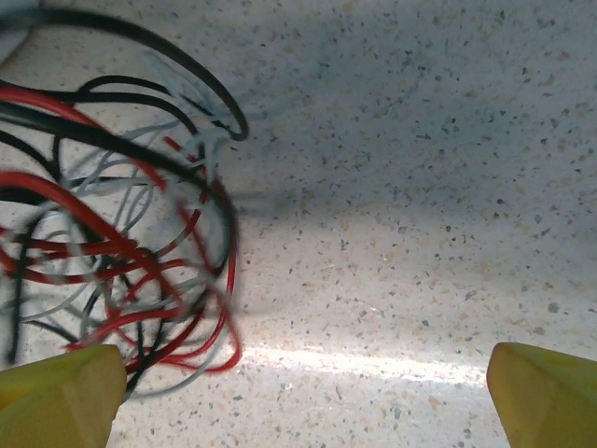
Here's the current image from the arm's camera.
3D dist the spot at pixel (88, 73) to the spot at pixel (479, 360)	0.241 m.
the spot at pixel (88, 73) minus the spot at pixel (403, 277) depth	0.047 m.
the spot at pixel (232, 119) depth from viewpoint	0.173 m.
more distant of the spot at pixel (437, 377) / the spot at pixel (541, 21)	The spot at pixel (437, 377).
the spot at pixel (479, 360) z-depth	0.145 m.
